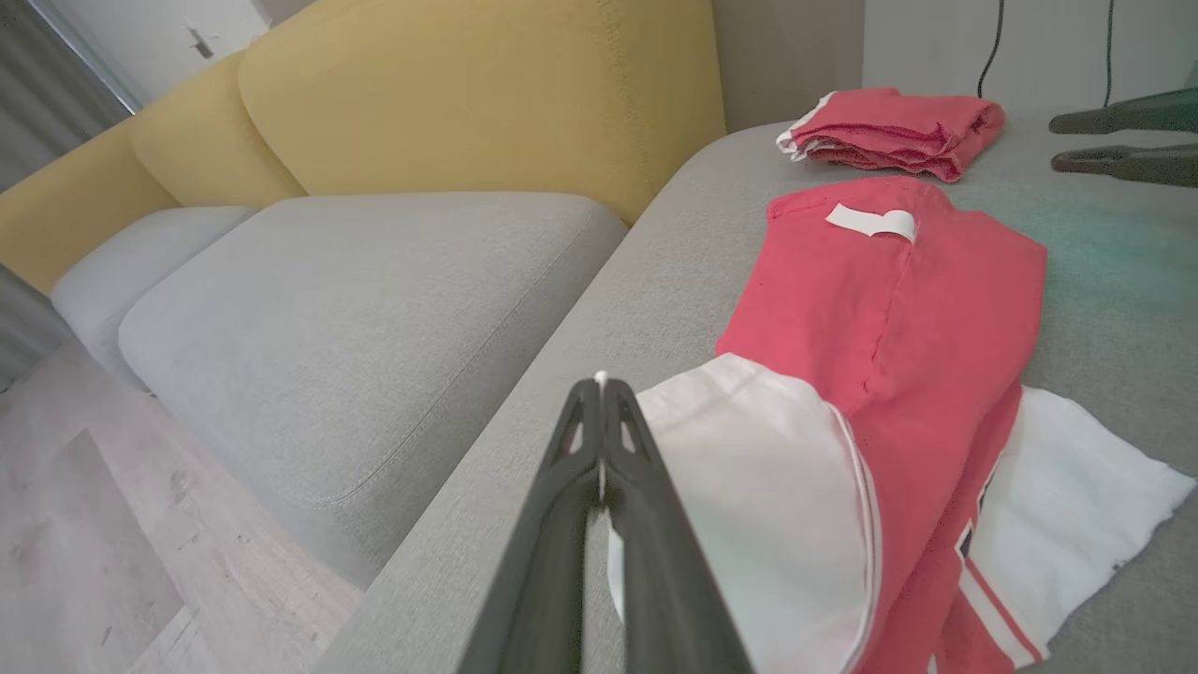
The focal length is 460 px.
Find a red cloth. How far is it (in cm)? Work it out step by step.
Location: (875, 127)
Edges: (805, 116), (990, 143)
Span in pixels = √((990 − 805)² + (143 − 116)²) = 187 px
Actual span ≈ 16.1 cm
Distance from the camera = focal length × actual span ÷ span in pixels = 460 × 16.1 ÷ 187 = 39.6 cm
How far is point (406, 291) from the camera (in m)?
0.58
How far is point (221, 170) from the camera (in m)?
1.38
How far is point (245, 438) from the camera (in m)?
0.52
